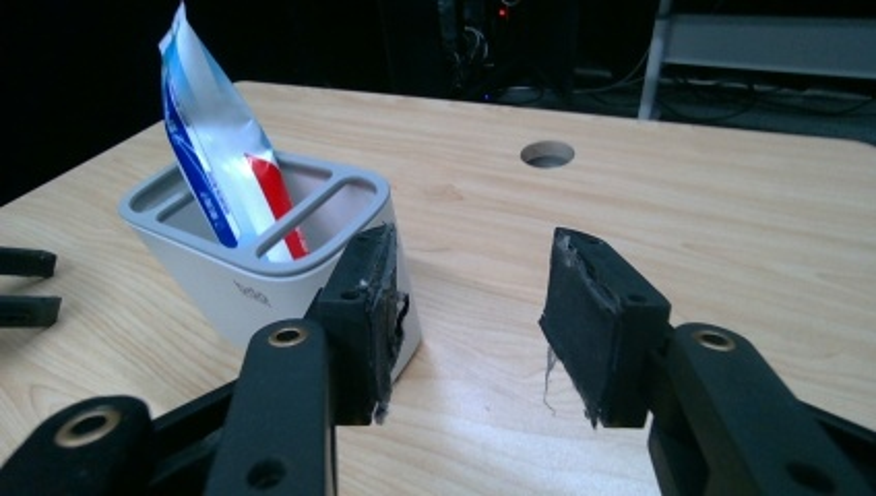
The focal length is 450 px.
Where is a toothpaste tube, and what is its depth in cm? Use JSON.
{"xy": [220, 143], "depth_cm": 23.1}
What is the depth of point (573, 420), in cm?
23.1
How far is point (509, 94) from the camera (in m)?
1.982
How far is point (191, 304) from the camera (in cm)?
34.0
